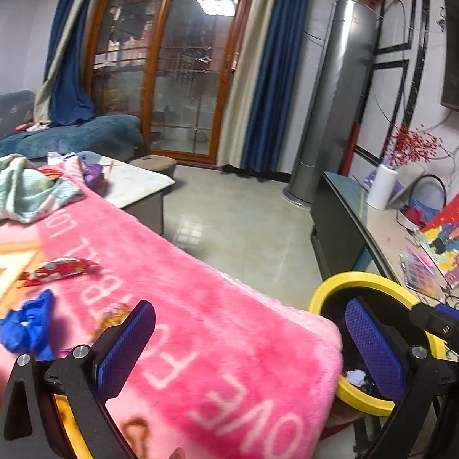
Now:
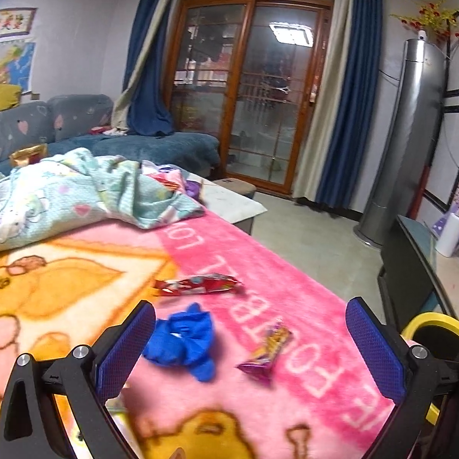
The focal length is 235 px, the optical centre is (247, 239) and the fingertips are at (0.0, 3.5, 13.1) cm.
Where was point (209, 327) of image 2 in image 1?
[45, 313]
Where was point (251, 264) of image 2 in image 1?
[113, 241]
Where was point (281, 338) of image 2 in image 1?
[121, 319]
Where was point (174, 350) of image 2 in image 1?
[17, 338]
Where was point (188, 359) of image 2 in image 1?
[30, 346]
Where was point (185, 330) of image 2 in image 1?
[31, 317]
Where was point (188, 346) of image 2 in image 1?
[31, 333]
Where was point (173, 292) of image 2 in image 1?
[33, 282]
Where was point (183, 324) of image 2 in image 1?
[31, 312]
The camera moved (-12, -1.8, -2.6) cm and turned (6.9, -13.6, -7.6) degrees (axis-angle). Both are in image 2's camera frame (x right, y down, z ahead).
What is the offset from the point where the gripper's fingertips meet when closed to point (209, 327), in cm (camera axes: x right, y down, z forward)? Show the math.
In image 1: (45, 313)
Lens distortion: too large to triangulate
Estimated depth ≈ 20.9 cm
Right of the camera ≈ -3.6 cm
Down from the camera ≈ 8.2 cm
Offset = (right, down, depth) − fingertips = (-3.6, 8.2, 20.9) − (0.0, 3.5, 13.1) = (-3.6, 4.7, 7.8) cm
Would the fingertips close on that exact spot? no
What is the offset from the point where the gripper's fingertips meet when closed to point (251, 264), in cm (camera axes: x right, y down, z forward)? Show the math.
In image 1: (113, 241)
Lens distortion: too large to triangulate
Estimated depth ≈ 35.2 cm
Right of the camera = (x − centre x) × depth ÷ focal length = (251 − 247) × 35.2 ÷ 235 = 0.6 cm
Down from the camera = (y − centre y) × depth ÷ focal length = (264 − 239) × 35.2 ÷ 235 = 3.7 cm
Offset = (right, down, depth) − fingertips = (0.6, 3.7, 35.2) − (0.0, 3.5, 13.1) = (0.6, 0.2, 22.1) cm
Would the fingertips close on that exact spot? no
